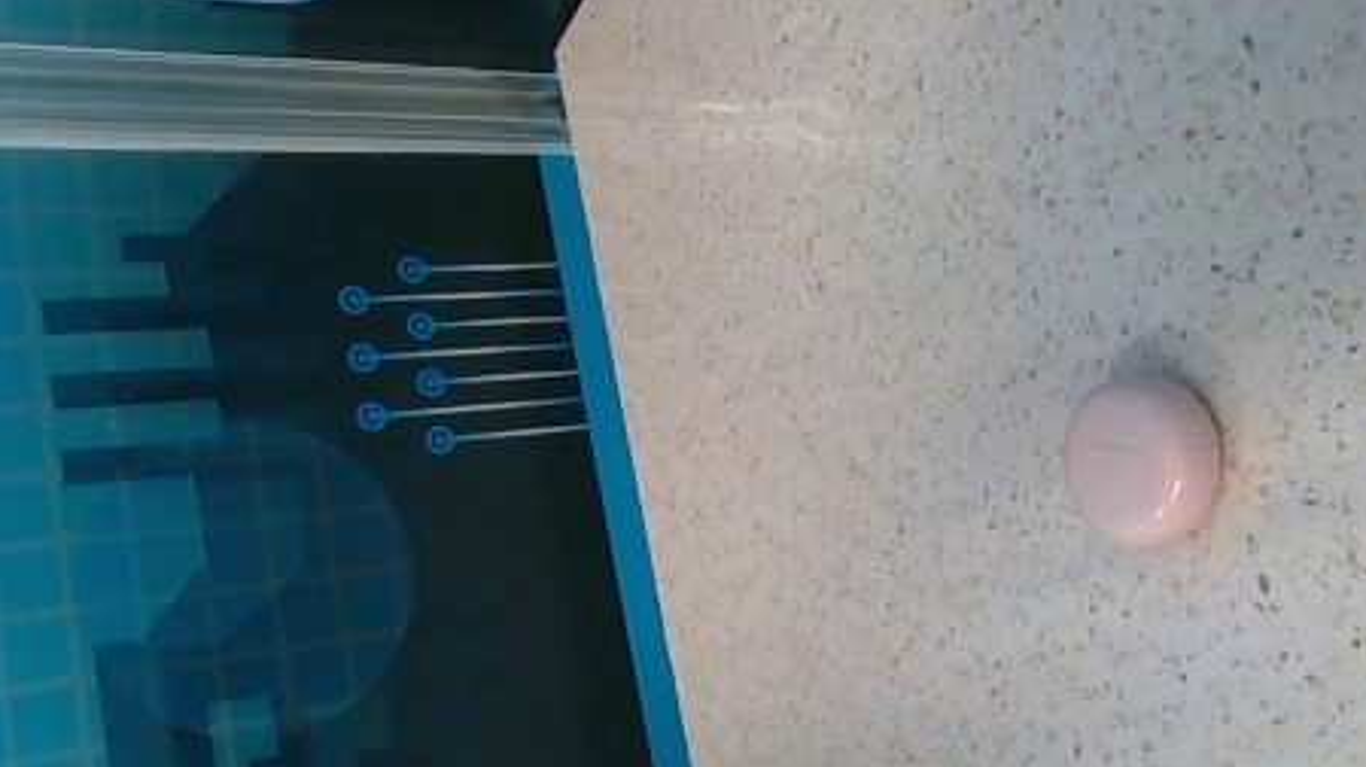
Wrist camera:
[request] Test: the pale pink round case width greater than 30 millimeters? (Y/N)
[reply] Y
[request] Depth reading at the speckled tabletop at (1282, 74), in millimetres?
[reply] 299
